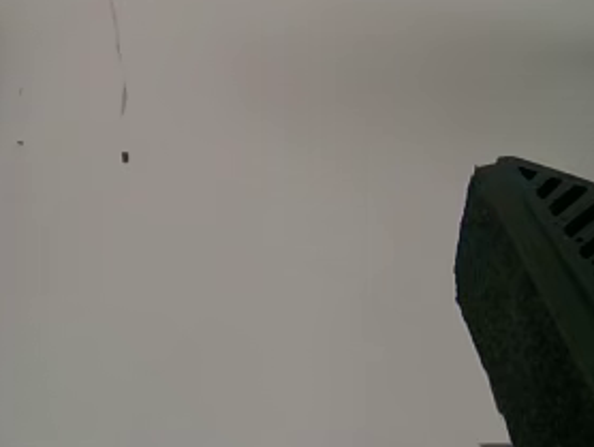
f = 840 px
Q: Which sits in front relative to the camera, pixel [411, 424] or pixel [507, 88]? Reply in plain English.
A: Between pixel [411, 424] and pixel [507, 88], the one that comes first in depth is pixel [411, 424].
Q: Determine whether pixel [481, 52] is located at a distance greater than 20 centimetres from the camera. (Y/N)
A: Y.
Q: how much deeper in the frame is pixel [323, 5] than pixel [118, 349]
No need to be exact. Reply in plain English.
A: Seen from the camera, pixel [323, 5] lies further off than pixel [118, 349] by about 9 centimetres.
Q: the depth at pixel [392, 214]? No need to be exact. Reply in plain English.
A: Pixel [392, 214] is at a depth of 49 centimetres.
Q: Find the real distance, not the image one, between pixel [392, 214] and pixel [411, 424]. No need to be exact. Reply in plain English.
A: Pixel [392, 214] and pixel [411, 424] sit about 11 centimetres from each other.
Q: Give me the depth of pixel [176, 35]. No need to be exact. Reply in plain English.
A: As far as I can tell, pixel [176, 35] is 49 centimetres from the camera.
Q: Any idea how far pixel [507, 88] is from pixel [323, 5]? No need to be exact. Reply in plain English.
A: As the crow flies, pixel [507, 88] to pixel [323, 5] is 13 centimetres.
